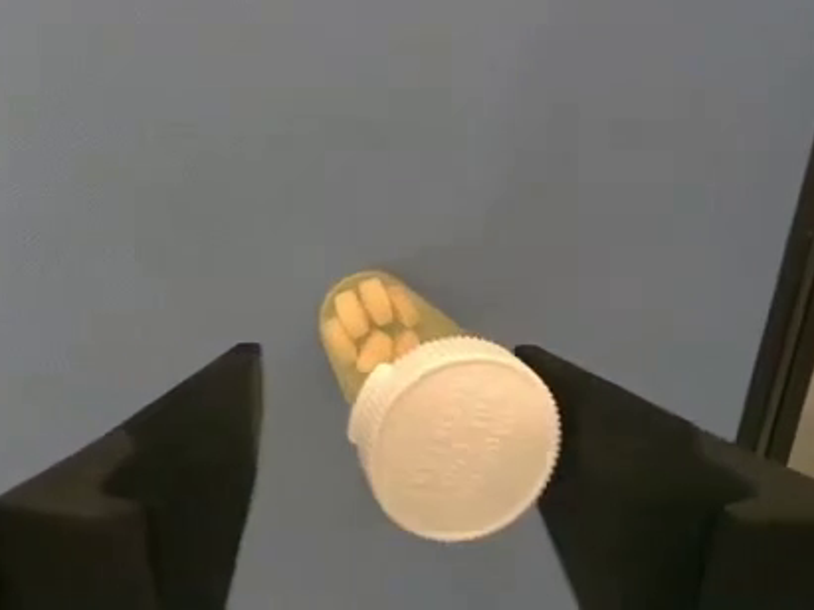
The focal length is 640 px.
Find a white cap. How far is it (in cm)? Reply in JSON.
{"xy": [454, 434], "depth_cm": 8.5}
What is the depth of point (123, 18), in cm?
12.4
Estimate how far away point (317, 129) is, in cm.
13.4
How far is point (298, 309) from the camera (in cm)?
14.1
